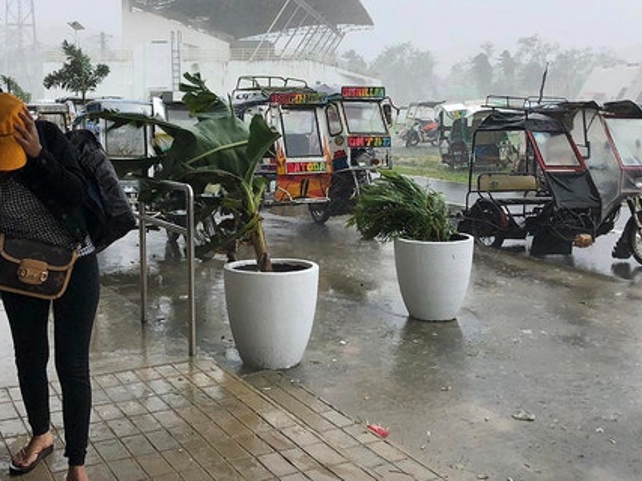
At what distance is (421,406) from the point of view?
167 inches

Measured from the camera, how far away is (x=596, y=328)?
5.99m

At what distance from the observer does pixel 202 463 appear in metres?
3.13

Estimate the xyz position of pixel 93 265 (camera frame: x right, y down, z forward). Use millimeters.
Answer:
(-806, 88, 2676)

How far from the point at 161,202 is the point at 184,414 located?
5.18 feet

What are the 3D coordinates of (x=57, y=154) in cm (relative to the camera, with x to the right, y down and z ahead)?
(-86, -28, 247)

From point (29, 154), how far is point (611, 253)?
824 cm

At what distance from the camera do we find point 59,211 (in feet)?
8.19

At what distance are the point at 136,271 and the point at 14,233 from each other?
5.52 m

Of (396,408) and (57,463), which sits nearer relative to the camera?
(57,463)

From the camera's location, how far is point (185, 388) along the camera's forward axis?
3996 millimetres

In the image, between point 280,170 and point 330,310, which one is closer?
point 330,310

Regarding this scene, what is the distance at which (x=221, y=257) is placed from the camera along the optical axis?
8788 mm

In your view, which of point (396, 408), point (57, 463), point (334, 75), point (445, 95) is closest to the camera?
point (57, 463)

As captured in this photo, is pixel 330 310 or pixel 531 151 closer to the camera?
pixel 330 310

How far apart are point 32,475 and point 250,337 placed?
6.06ft

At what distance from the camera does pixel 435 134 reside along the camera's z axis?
27.6 metres

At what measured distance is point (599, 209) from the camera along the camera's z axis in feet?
27.6

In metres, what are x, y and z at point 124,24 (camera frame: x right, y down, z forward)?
(-11.75, -12.88, 45.07)

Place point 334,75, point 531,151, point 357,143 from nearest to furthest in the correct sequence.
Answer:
point 531,151 → point 357,143 → point 334,75

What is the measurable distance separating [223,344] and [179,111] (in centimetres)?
849

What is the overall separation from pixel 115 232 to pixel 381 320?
372 cm

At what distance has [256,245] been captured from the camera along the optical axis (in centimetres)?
462
